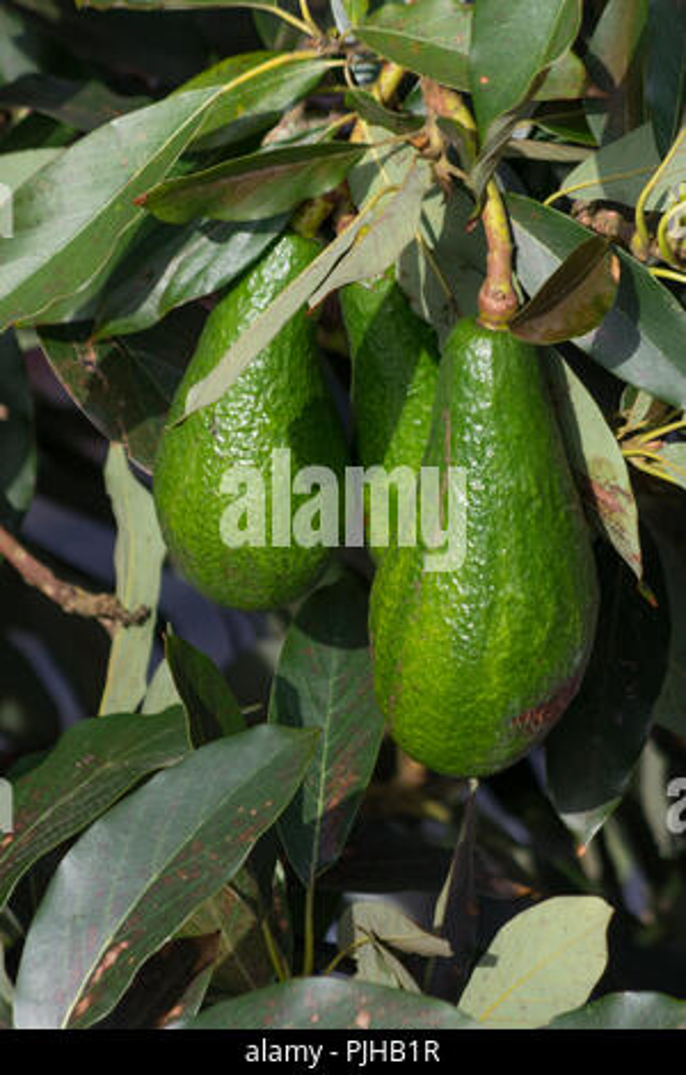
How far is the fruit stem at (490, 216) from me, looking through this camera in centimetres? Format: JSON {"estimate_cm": 58.0}
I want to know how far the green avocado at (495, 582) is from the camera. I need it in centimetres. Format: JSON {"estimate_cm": 58.2}
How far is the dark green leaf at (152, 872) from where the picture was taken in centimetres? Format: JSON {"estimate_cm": 59.4}
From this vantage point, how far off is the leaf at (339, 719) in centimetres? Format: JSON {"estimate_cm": 68.9}
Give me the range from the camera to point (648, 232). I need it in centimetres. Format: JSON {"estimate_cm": 62.4}
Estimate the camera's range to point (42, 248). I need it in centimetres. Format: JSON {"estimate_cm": 62.5}
